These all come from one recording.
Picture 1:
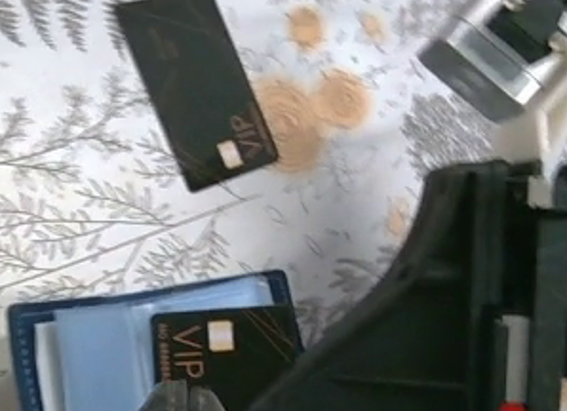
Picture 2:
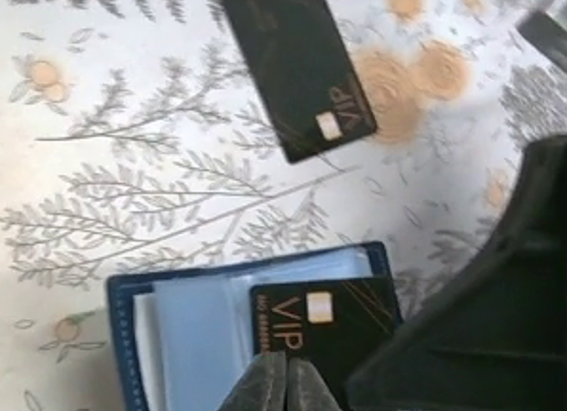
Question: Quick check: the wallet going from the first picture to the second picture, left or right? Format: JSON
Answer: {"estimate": "right"}

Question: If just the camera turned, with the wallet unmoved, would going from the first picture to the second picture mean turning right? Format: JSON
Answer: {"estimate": "no"}

